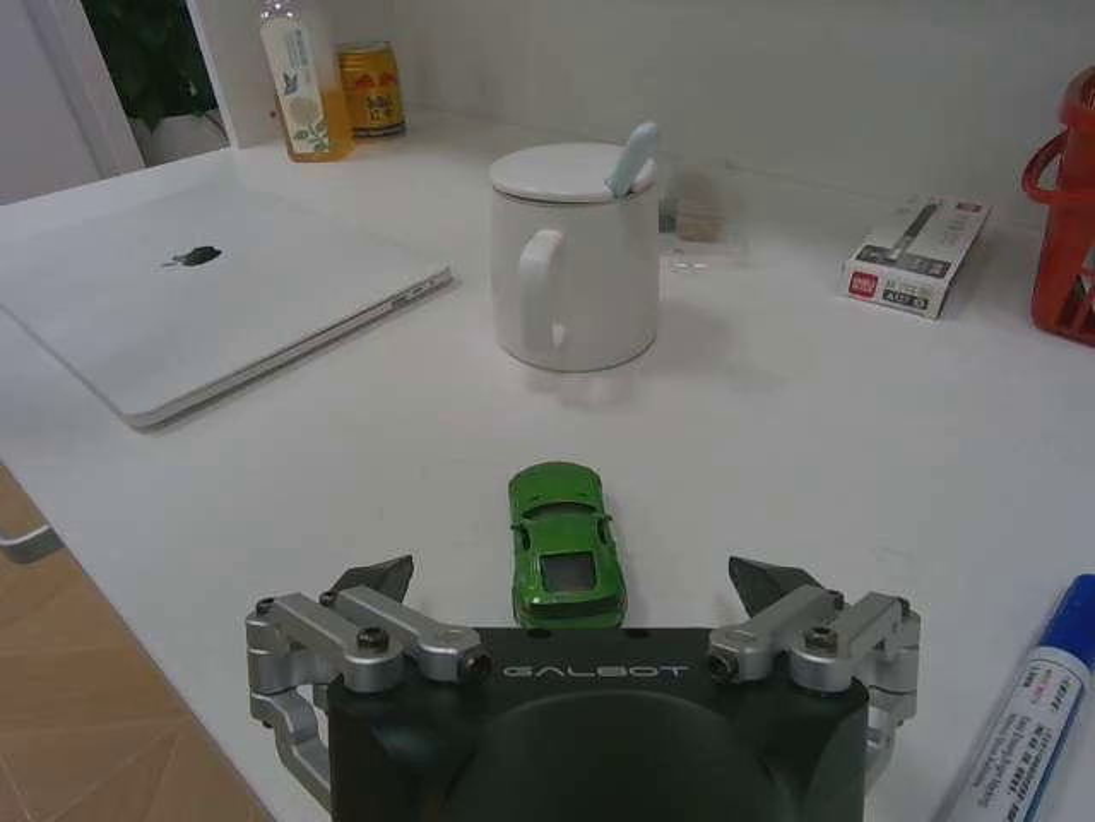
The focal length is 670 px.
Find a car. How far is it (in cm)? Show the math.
Location: (563, 542)
Opposite edges: (514, 547), (614, 544)
Span in the image = sqrt((614 - 514)**2 + (547 - 544)**2) = 100 px
Actual span ~ 3.6 cm
Distance = focal length * actual span / span in the image = 670 * 3.6 / 100 = 24.1 cm
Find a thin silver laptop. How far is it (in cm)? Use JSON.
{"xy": [202, 291], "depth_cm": 42.6}
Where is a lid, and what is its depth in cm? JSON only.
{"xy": [556, 170], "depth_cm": 32.5}
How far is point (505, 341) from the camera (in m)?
0.371
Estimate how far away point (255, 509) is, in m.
0.284
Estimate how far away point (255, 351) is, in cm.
36.1
